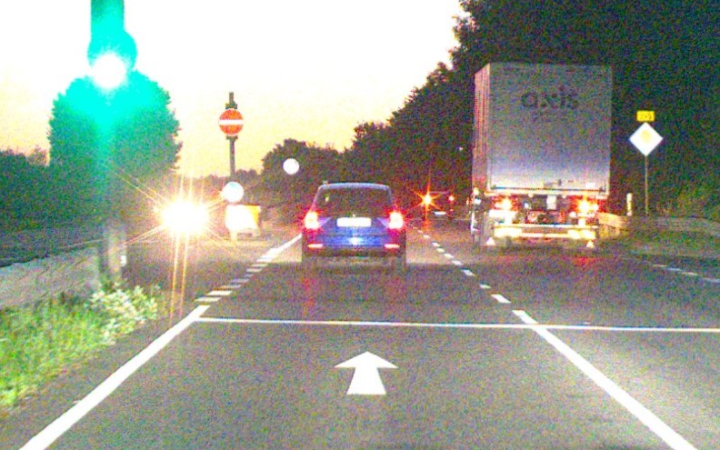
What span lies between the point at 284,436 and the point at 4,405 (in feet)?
5.74

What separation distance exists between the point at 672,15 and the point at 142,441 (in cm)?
6138

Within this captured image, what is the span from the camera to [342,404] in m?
20.1

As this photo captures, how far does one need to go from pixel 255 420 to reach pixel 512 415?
1.68 m

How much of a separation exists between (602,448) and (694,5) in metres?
60.8

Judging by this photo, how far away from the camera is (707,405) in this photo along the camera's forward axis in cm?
2085

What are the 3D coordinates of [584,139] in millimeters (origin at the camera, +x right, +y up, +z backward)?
(4585, 1726, -63592)

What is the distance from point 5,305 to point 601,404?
4.69m

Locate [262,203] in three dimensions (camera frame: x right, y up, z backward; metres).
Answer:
(-2.17, 0.49, -68.99)

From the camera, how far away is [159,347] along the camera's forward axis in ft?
85.6

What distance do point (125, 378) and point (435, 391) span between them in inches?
91.8

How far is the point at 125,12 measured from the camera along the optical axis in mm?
34638

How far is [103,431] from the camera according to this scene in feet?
59.4

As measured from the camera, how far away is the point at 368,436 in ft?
58.5

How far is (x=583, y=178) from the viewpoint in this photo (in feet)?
209

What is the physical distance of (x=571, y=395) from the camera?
21406 millimetres

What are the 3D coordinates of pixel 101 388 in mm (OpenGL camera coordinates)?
(-1782, -1121, -21462)

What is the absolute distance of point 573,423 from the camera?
19130 mm
